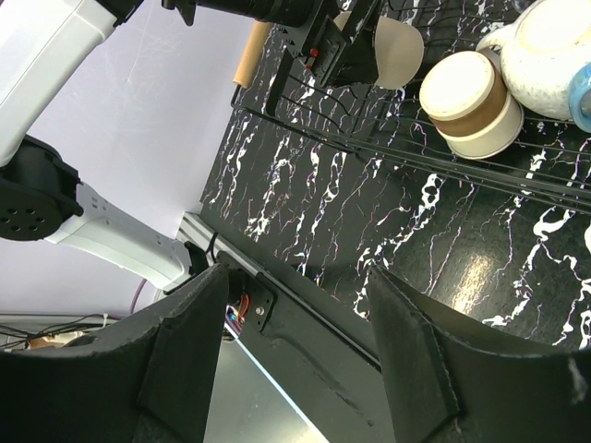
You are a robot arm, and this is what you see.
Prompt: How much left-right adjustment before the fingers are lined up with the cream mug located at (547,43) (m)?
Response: 0.192 to the right

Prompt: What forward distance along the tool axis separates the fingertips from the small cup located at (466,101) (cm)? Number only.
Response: 20.0

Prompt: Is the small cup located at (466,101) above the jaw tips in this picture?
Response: yes

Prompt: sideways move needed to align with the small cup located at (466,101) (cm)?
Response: 14.7 to the right

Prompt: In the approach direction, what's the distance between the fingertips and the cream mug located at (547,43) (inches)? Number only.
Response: 7.9

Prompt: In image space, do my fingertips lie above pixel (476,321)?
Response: yes

